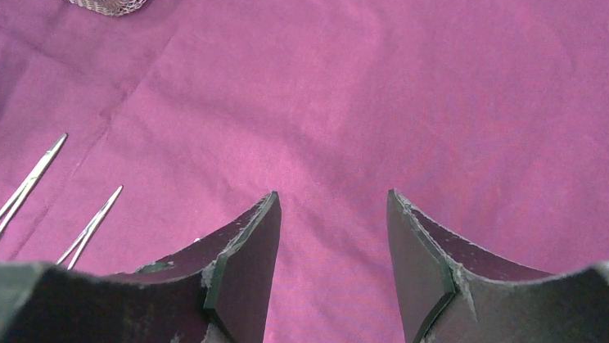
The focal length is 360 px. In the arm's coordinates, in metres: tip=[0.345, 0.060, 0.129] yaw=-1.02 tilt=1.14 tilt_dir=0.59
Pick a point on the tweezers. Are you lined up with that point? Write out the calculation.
Tweezers: pixel (83, 237)
Spot straight below the gripper: (346, 221)
Error right in the image ≈ -0.209 m
Error up in the image ≈ -0.012 m
Image right, in the arm's axes = (cos(yaw), sin(yaw)) = (cos(-1.02), sin(-1.02)) = (0.523, -0.852)
Image up, in the arm's axes = (-sin(yaw), cos(yaw)) = (0.852, 0.523)
Move = error right * image right + error up * image up = -0.209 * (0.523, -0.852) + (-0.012) * (0.852, 0.523) = (-0.120, 0.172) m
Target = tip + move = (0.345, 0.060) + (-0.120, 0.172) = (0.225, 0.232) m
Distance to move = sqrt((-0.120)^2 + 0.172^2) = 0.210 m
Lined up (within 0.02 m)? 0.210 >= 0.02, so no
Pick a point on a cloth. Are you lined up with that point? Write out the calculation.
Cloth: pixel (466, 83)
Spot straight below the gripper: (346, 221)
Error right in the image ≈ 0.095 m
Error up in the image ≈ 0.106 m
Image right, in the arm's axes = (cos(yaw), sin(yaw)) = (cos(-1.02), sin(-1.02)) = (0.523, -0.852)
Image up, in the arm's axes = (-sin(yaw), cos(yaw)) = (0.852, 0.523)
Move = error right * image right + error up * image up = 0.095 * (0.523, -0.852) + 0.106 * (0.852, 0.523) = (0.140, -0.026) m
Target = tip + move = (0.345, 0.060) + (0.140, -0.026) = (0.485, 0.034) m
Distance to move = sqrt(0.140^2 + (-0.026)^2) = 0.142 m
Lined up (within 0.02 m)? 0.142 >= 0.02, so no
